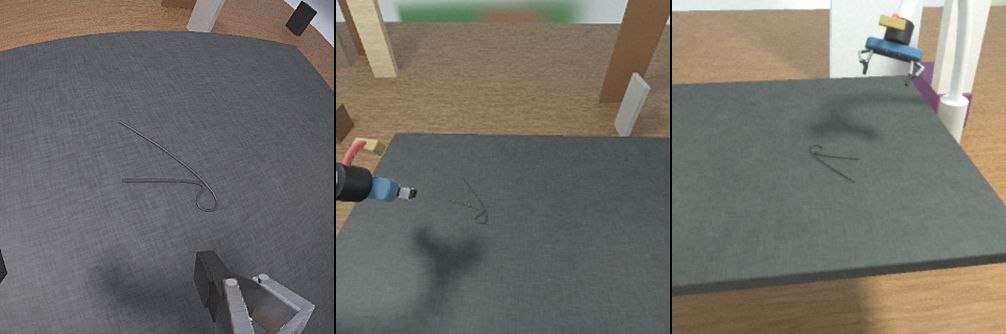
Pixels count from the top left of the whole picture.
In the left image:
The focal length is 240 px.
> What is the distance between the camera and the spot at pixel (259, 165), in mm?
415
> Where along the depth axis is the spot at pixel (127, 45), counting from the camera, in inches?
18.3
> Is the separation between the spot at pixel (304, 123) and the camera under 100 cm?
Yes
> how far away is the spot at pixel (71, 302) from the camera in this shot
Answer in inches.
9.2
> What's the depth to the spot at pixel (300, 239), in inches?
14.7
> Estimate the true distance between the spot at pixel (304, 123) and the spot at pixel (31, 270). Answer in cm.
63.2
